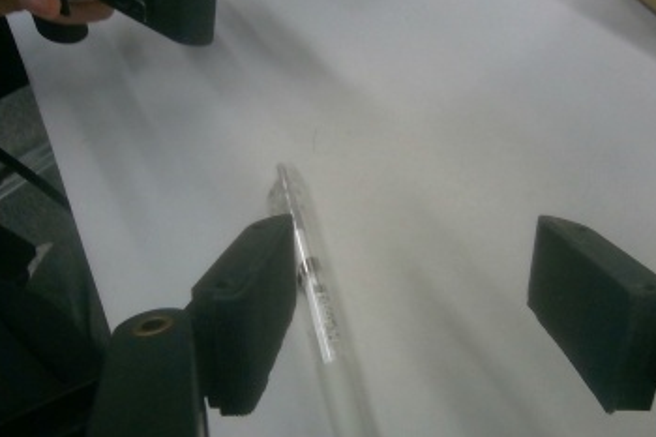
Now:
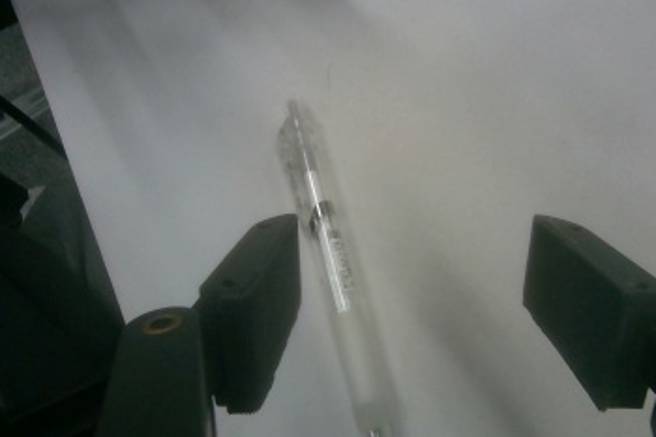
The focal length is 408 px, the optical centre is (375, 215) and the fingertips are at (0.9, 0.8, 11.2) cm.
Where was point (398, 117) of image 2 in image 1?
[378, 175]
